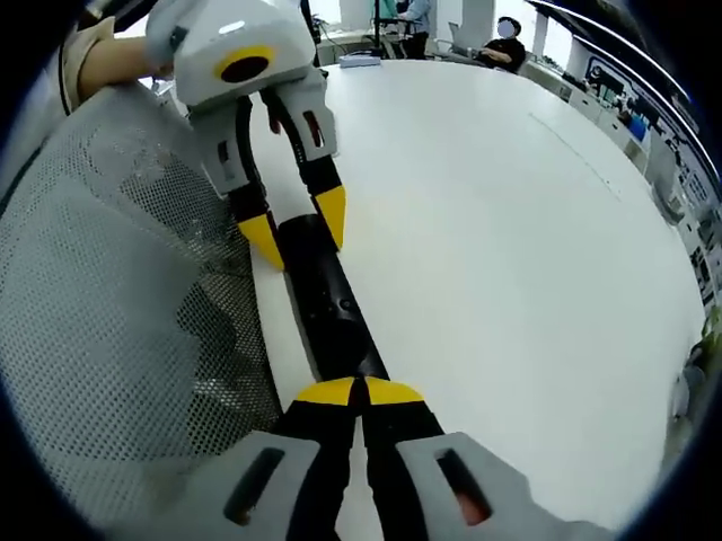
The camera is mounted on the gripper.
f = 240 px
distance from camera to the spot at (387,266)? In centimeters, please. 17.6 cm.
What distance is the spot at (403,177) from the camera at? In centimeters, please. It's roughly 22.4 cm from the lens.
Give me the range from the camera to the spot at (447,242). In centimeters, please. About 18.3 cm from the camera.
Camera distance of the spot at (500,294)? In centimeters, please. 15.9 cm, roughly.
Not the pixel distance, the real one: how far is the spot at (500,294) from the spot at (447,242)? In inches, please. Approximately 2.4 in.
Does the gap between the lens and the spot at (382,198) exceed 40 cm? no
